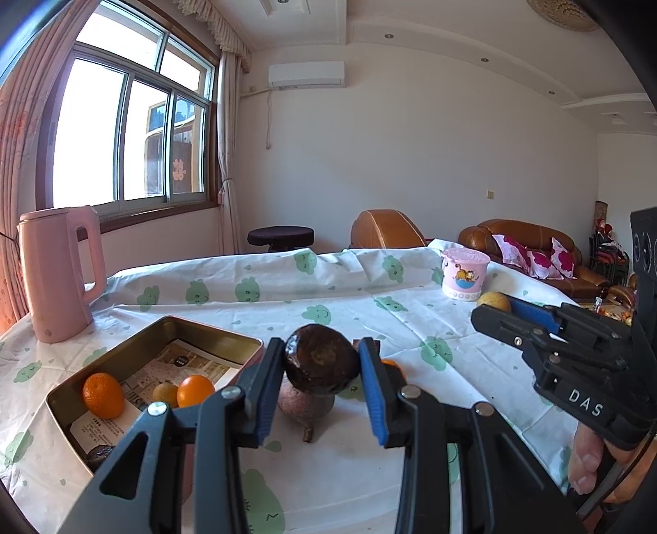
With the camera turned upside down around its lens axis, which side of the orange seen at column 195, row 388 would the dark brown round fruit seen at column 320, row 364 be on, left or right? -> left
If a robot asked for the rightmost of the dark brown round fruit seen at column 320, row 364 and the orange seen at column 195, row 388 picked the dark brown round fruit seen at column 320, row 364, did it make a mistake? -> no
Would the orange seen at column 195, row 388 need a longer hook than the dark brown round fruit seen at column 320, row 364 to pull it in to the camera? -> yes
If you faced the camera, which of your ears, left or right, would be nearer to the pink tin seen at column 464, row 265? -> left
